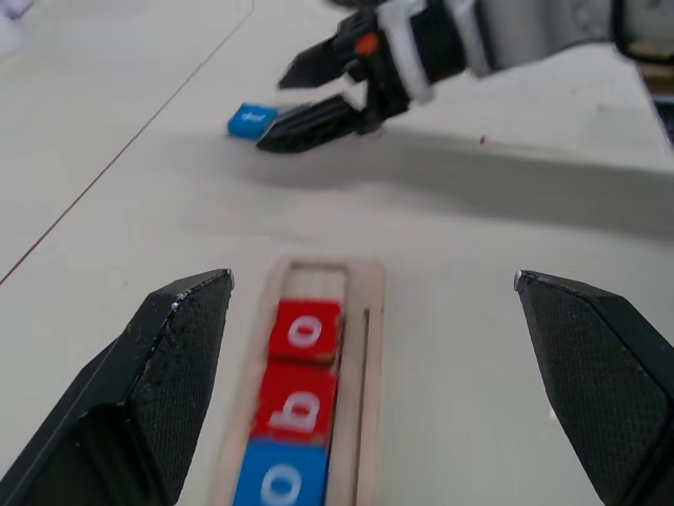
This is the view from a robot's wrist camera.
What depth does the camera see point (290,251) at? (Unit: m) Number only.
0.234
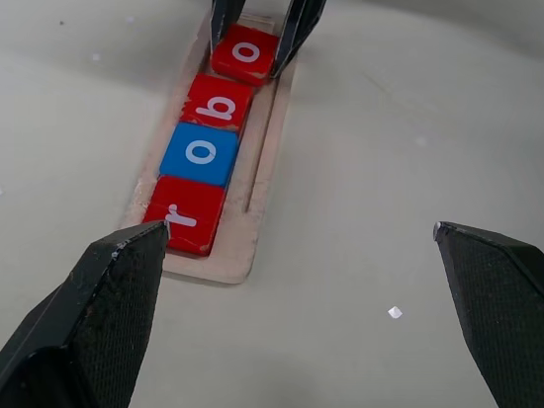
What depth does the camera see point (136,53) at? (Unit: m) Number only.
0.219
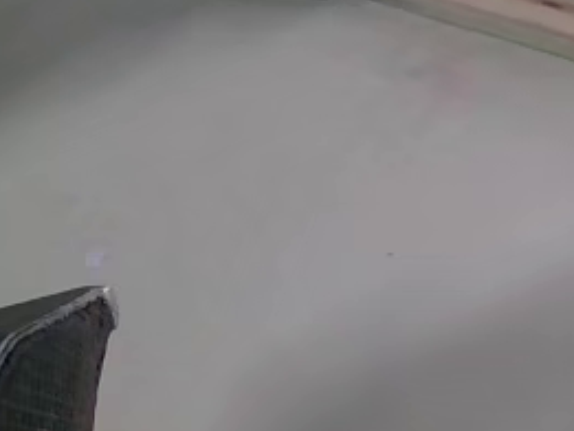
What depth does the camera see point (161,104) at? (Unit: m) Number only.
0.227
